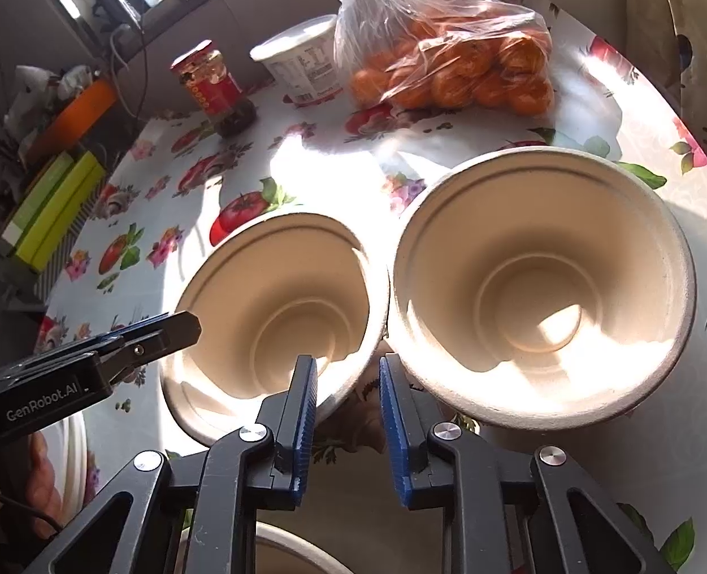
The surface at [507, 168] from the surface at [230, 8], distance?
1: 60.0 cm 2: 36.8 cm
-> 1: 60.0 cm
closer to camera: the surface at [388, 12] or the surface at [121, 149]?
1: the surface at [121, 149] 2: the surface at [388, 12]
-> 2: the surface at [388, 12]
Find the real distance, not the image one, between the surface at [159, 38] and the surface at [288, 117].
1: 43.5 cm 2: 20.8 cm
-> 1: 43.5 cm
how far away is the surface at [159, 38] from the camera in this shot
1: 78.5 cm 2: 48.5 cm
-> 2: 48.5 cm
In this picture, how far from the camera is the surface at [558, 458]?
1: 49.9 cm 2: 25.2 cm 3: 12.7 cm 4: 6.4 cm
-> 4: 6.4 cm
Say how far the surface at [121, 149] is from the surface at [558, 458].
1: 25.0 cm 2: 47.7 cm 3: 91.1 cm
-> 3: 91.1 cm
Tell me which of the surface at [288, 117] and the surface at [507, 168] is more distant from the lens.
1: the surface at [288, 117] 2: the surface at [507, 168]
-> 1: the surface at [288, 117]
